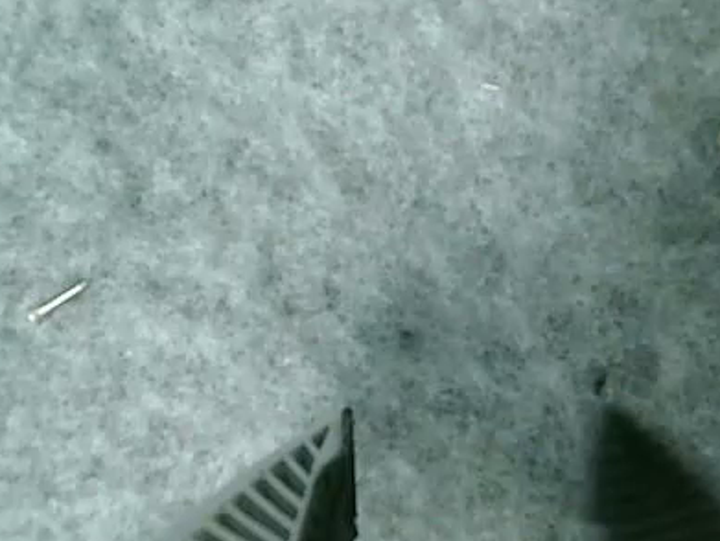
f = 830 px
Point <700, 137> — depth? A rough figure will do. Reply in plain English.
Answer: Maybe 5 inches.
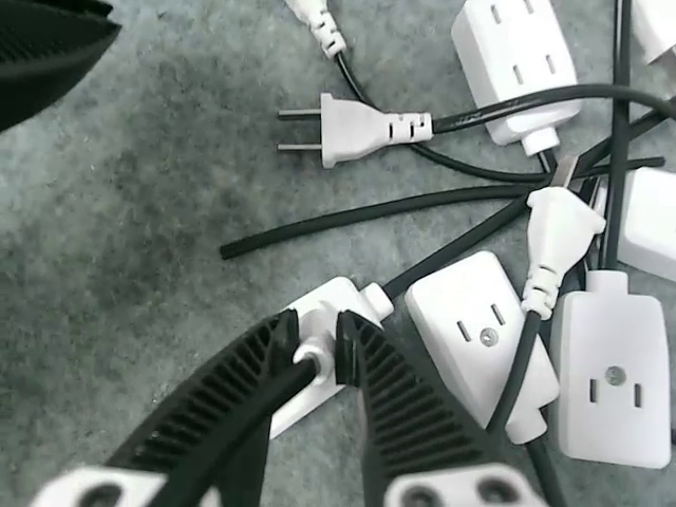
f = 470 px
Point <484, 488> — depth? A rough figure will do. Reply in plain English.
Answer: Maybe 3 inches.
